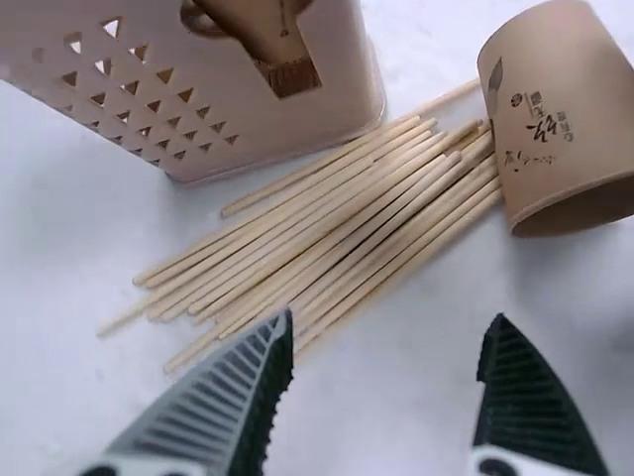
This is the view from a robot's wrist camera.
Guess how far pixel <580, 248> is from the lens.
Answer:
20.8 centimeters
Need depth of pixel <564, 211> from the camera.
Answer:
20.7 centimeters
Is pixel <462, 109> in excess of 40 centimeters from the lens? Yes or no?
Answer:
no
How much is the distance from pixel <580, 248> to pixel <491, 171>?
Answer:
5.3 centimeters
